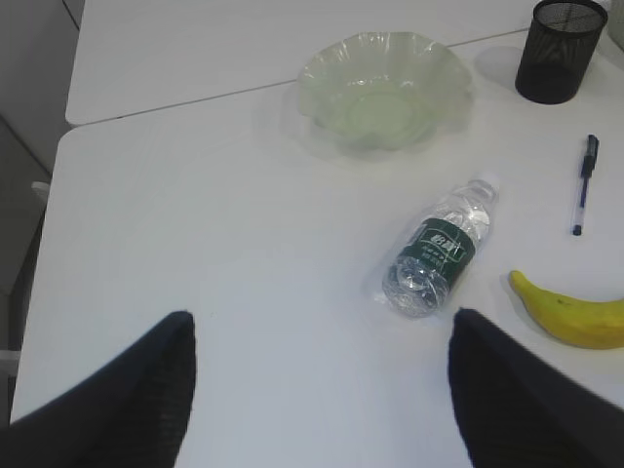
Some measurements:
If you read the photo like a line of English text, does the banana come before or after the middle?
after

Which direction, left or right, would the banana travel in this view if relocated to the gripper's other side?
left

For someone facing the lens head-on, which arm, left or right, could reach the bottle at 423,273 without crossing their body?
left

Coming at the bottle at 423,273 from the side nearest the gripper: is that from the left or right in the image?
left

